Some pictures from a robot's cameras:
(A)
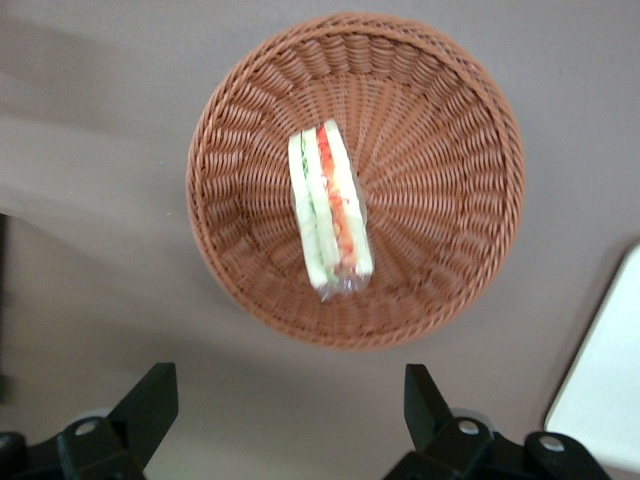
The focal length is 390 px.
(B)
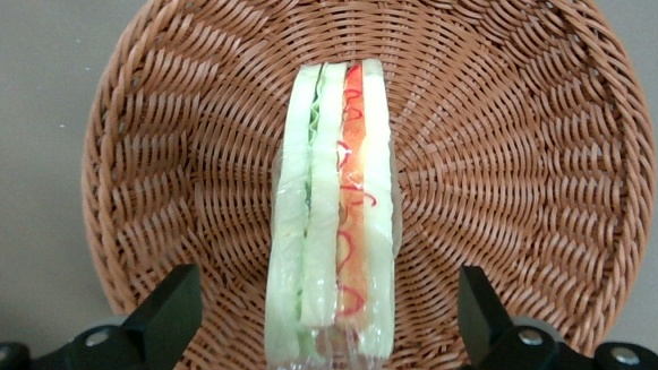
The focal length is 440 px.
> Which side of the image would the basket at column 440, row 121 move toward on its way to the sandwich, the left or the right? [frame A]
left
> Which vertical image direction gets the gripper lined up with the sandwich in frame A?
up
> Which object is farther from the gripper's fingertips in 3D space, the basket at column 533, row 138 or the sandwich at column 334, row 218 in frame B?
basket
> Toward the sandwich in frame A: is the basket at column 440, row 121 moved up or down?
down
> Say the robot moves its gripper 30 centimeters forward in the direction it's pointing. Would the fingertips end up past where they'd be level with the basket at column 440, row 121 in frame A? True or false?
True.
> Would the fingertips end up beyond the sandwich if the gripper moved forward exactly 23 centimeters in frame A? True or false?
True.
